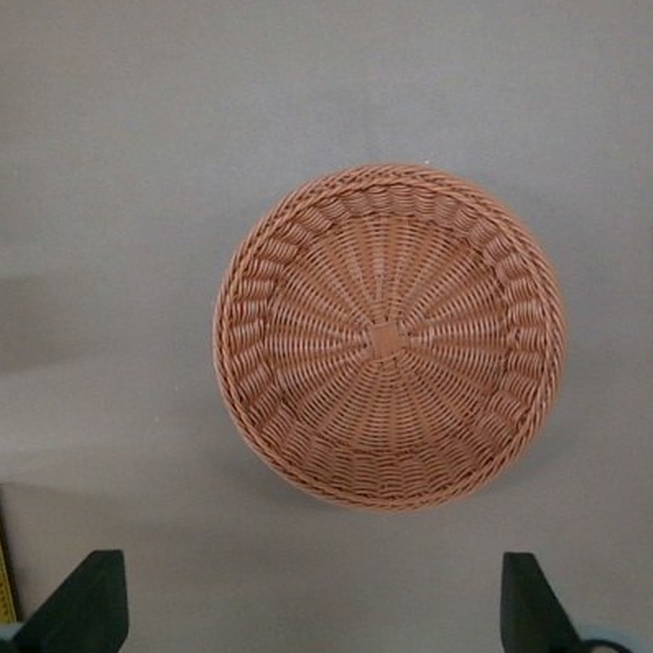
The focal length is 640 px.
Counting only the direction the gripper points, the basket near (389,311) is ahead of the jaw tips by 41.7 centimeters.
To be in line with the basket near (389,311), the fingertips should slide 3.5 centimeters right.
